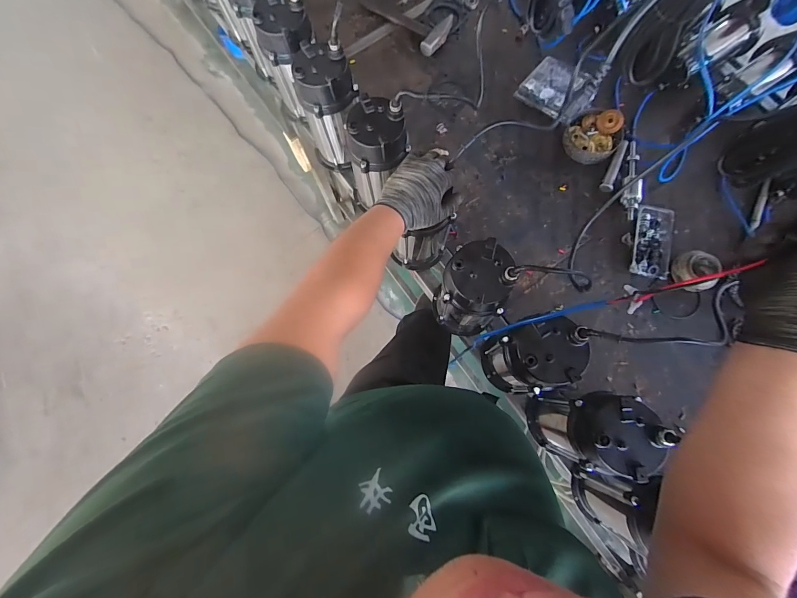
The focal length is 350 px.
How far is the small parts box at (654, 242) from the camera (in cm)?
83.6
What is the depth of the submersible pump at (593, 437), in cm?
62.7
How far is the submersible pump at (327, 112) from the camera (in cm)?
79.3
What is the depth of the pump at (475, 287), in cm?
69.4
